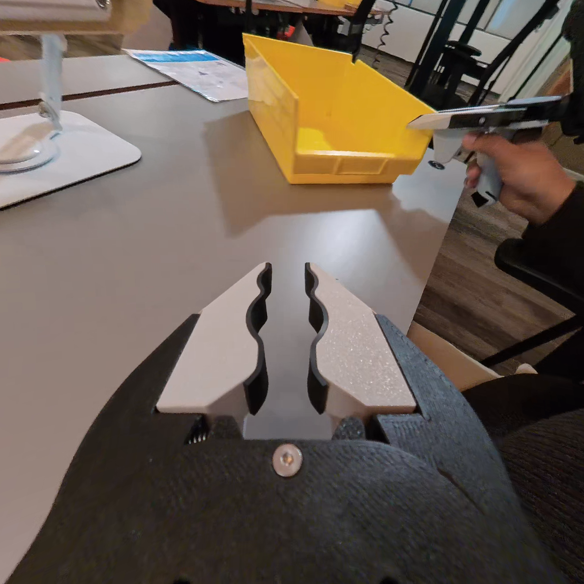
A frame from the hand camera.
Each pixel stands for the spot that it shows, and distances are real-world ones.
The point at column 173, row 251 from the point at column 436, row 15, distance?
roughly 3443mm

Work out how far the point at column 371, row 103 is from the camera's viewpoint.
roughly 434mm

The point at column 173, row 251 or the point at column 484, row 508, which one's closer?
the point at column 484, row 508

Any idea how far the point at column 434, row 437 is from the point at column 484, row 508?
roughly 13mm

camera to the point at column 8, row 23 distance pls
roughly 178mm

